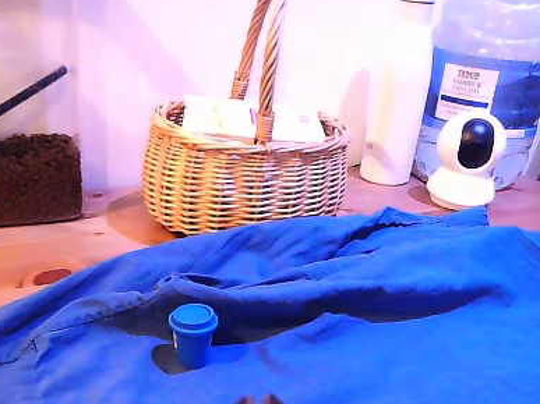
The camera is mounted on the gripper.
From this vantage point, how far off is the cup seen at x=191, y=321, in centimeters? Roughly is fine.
46 centimeters

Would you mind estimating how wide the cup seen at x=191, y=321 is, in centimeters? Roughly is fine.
3 centimeters

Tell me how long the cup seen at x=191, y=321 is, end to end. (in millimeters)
48 millimeters

